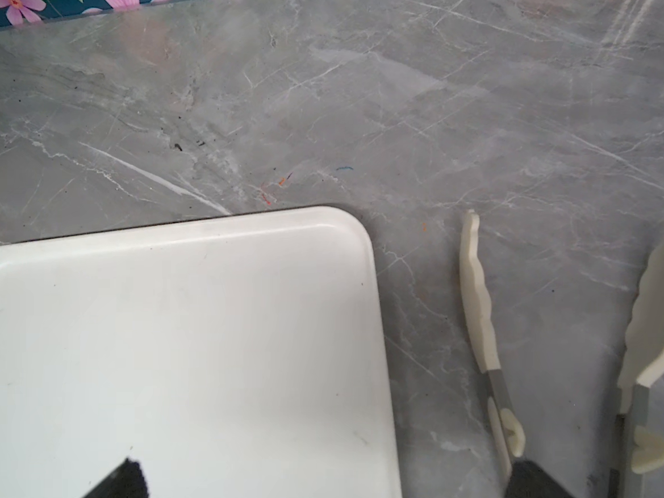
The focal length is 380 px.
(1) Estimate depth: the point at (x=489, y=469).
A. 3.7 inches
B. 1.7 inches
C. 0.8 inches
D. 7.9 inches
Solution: D
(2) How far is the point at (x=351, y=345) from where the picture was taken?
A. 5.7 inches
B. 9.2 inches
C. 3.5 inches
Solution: B
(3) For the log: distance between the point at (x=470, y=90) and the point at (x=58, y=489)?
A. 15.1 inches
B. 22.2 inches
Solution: A
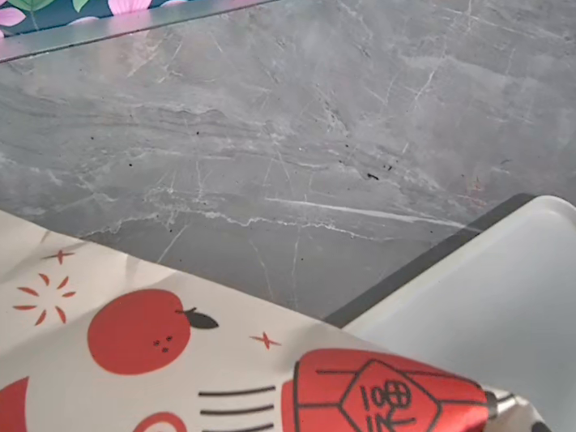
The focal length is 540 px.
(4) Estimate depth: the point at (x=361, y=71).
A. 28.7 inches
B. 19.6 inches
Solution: B
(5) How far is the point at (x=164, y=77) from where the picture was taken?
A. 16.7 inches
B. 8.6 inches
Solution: A
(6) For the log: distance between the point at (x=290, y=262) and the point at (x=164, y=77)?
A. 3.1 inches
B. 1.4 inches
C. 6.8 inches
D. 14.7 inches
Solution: C
